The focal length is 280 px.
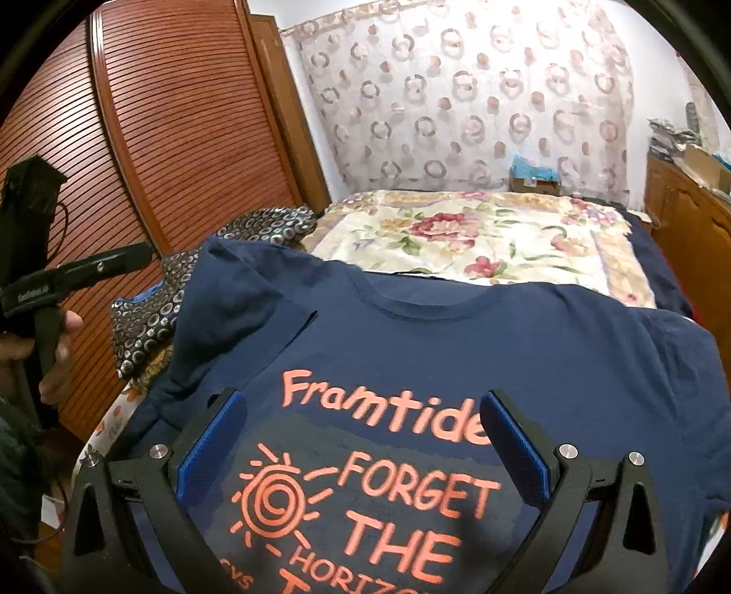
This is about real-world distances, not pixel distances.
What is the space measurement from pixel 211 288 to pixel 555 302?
320 millimetres

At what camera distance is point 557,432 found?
127 mm

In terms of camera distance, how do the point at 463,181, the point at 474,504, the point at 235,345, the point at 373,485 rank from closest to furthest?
the point at 474,504 → the point at 373,485 → the point at 235,345 → the point at 463,181

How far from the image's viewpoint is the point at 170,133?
1.908ft

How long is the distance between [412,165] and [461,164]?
0.33m

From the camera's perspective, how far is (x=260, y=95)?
82.9 centimetres

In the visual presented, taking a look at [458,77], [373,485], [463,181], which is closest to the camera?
[373,485]

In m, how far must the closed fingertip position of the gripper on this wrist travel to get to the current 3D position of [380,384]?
0.07

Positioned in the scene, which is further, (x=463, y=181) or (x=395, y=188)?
(x=395, y=188)

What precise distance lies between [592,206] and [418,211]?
725mm

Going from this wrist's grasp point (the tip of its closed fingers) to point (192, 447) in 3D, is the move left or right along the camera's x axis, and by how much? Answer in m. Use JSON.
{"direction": "left", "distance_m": 0.053}

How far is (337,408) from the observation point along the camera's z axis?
0.19m

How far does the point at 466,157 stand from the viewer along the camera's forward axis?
57.95 inches

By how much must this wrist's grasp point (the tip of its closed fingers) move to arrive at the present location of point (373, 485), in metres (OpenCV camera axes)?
(0.004, 0.067, 0.015)

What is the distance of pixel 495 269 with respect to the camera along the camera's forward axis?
25.17 inches

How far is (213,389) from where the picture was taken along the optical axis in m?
0.23

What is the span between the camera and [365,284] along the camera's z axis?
28.3 centimetres

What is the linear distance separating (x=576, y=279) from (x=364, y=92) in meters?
1.67

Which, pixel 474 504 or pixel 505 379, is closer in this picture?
pixel 474 504

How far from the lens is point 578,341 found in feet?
0.55

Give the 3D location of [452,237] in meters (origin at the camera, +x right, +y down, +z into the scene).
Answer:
(0.268, -0.221, 0.800)

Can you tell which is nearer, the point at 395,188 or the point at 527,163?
the point at 527,163

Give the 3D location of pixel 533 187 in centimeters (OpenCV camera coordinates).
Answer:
(90.1, -65.5, 119.5)

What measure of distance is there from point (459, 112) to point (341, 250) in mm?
1240

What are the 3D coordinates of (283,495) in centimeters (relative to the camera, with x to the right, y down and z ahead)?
(-5.1, 11.7, 14.6)

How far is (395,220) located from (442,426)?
0.91 m

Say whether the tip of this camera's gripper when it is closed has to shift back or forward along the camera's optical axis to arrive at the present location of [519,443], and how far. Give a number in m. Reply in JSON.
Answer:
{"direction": "back", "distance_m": 0.056}
